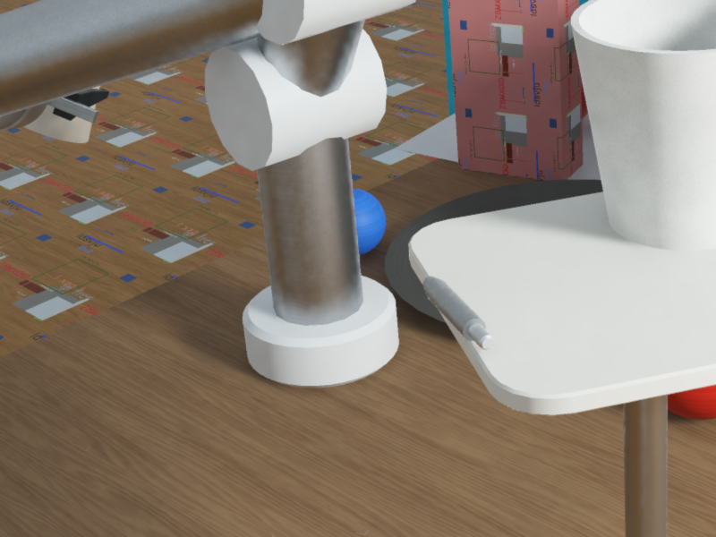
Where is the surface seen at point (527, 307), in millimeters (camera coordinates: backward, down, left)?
(-569, 14, -60)

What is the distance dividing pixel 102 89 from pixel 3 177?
7.509 ft

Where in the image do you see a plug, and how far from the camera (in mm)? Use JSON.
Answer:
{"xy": [457, 311], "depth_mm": 554}

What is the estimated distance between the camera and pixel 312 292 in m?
0.979

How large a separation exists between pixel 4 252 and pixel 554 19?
208.7cm

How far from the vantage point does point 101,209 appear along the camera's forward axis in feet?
10.606

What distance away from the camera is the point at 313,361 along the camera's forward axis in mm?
976

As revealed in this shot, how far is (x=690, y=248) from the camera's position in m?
0.597

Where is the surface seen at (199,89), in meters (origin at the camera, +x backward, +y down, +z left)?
(-3.827, -0.427, 0.380)

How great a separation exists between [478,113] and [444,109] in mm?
2340

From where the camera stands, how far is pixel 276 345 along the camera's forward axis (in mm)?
980

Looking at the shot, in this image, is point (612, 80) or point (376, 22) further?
point (376, 22)

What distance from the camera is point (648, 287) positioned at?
57.5 centimetres

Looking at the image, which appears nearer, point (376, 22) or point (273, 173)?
point (273, 173)

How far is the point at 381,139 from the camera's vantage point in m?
3.444

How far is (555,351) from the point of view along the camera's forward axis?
540 millimetres

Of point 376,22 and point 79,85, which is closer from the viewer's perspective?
point 79,85

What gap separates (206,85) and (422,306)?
0.681ft
